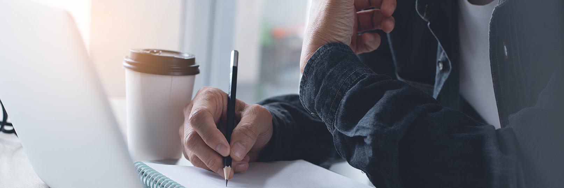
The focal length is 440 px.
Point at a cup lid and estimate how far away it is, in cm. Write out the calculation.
Position in the image: (161, 62)
Edges: (123, 58), (199, 65)
Size in the image = sqrt((199 - 123)**2 + (65 - 58)**2) = 76 px
True size ~ 8.9 cm
Distance = focal length * true size / size in the image = 440 * 8.9 / 76 = 51.5 cm
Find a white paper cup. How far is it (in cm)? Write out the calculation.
Position in the image: (157, 100)
Edges: (150, 159), (163, 50)
Size in the image = sqrt((163 - 150)**2 + (159 - 50)**2) = 110 px
True size ~ 13.3 cm
Distance = focal length * true size / size in the image = 440 * 13.3 / 110 = 53.2 cm
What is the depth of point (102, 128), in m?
0.34
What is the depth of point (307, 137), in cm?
57.5
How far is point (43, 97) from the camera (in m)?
0.36
